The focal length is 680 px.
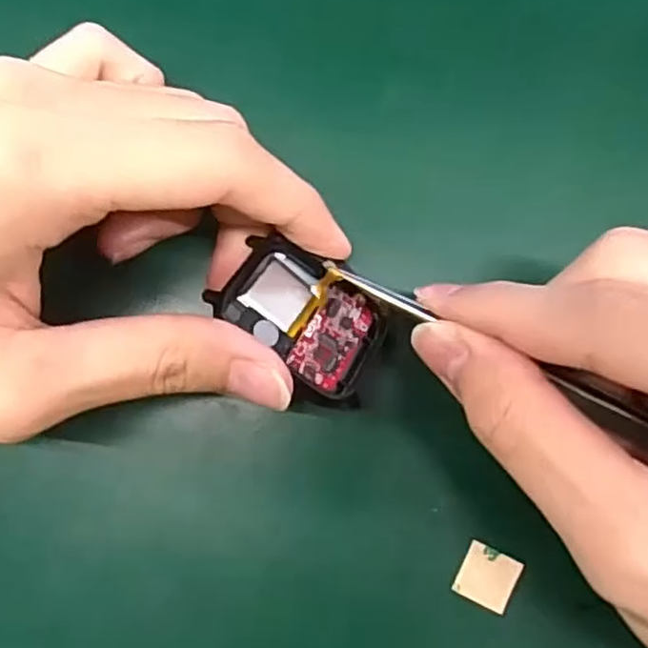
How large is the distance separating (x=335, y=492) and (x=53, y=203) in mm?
114

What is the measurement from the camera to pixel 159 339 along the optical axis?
0.16 m

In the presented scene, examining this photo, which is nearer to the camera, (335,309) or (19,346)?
(19,346)

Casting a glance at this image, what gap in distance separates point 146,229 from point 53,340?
1.82 inches

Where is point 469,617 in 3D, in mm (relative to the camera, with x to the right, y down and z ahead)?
(41, 82, 192)

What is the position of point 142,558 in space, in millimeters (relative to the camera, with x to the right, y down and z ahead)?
(-52, 67, 193)

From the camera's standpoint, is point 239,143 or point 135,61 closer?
point 239,143

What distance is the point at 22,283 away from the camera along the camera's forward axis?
147mm

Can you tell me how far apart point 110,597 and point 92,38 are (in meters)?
0.16

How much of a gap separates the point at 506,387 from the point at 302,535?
0.08 meters

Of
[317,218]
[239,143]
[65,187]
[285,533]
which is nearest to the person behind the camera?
[65,187]

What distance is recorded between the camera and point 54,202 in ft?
0.43

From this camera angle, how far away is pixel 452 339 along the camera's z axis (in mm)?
168

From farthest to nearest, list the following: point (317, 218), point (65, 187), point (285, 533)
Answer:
1. point (285, 533)
2. point (317, 218)
3. point (65, 187)

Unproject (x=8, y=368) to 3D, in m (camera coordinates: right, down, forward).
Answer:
(-0.069, 0.010, 0.146)

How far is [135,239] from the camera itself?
0.604 feet

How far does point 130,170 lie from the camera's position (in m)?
0.14

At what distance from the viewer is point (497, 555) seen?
0.19m

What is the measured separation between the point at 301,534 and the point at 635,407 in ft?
0.32

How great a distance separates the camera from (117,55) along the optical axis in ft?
0.62

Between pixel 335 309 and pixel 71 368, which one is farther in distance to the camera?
pixel 335 309

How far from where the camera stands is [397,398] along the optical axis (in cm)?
20.5

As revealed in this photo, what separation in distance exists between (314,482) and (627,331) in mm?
99
